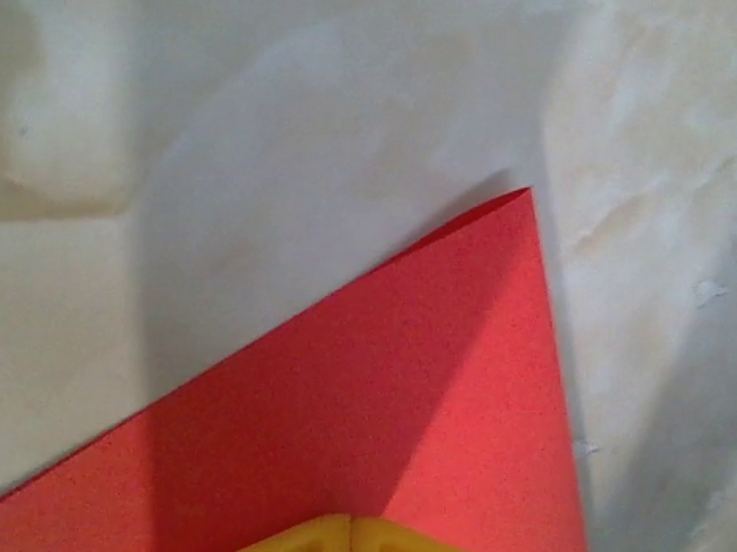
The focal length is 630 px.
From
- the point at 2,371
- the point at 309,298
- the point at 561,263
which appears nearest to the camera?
the point at 2,371

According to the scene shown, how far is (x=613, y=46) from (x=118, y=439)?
0.098 metres

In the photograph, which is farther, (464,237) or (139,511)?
(464,237)

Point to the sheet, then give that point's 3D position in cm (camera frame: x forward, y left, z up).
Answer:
[373, 395], at (8.8, -0.1, -1.7)

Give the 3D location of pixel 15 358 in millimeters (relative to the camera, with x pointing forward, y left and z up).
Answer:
(60, 35, -8)

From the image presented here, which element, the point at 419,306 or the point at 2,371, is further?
the point at 419,306

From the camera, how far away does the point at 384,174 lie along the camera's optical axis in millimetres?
84

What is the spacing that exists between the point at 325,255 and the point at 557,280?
5.0 centimetres

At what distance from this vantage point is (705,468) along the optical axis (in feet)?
0.564

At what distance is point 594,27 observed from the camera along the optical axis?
4.12 inches

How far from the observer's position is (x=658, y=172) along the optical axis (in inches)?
4.93

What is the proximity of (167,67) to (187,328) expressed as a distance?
28 mm

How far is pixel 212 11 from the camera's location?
0.218 ft

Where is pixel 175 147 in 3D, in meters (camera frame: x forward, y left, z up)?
(0.066, 0.020, 0.014)

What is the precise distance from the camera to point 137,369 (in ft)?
0.223

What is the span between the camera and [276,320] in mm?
78

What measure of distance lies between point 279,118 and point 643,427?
115 mm

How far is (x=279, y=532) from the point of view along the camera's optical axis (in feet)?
0.270
